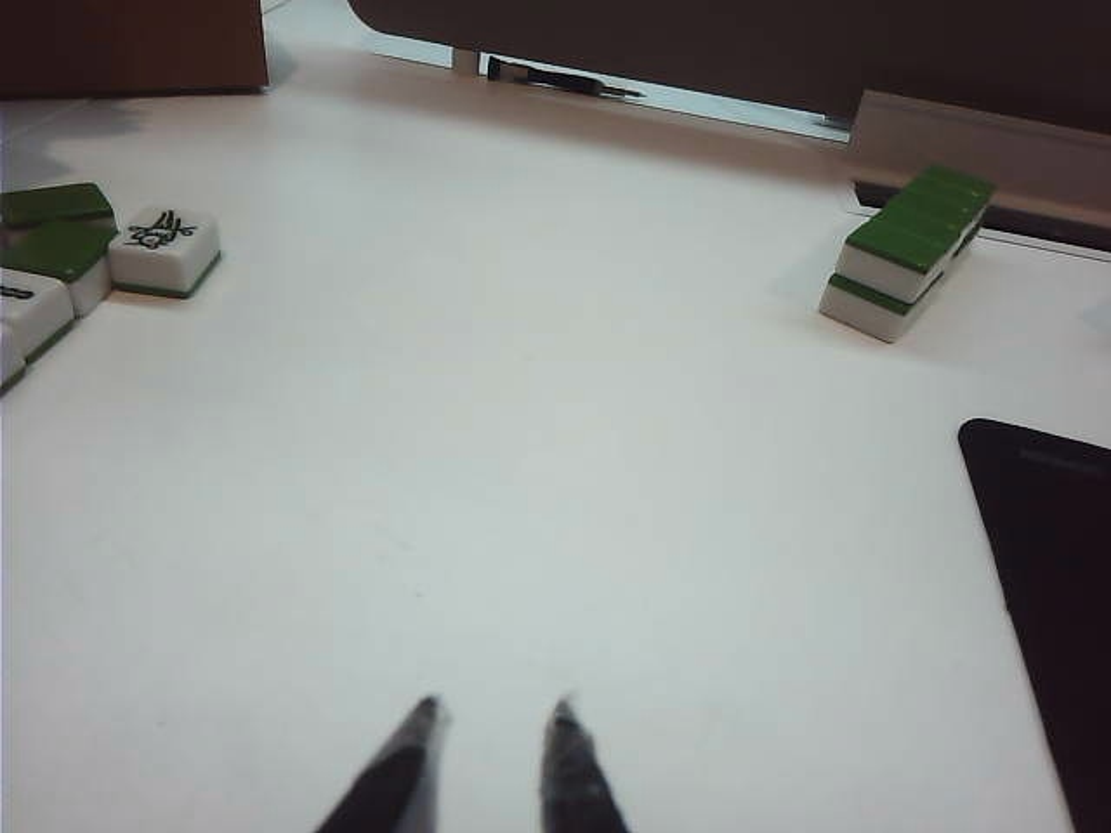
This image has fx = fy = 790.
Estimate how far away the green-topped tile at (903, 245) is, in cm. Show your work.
Real size ≈ 4.2 cm
Edge pixels: (859, 228), (938, 259)
Apparent size = sqrt((938 - 859)^2 + (259 - 228)^2) = 85 px
Depth = focal length * real size / apparent size = 790 * 4.2 / 85 = 39.0 cm
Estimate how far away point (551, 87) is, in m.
0.674
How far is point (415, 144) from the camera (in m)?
0.535
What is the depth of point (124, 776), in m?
0.193
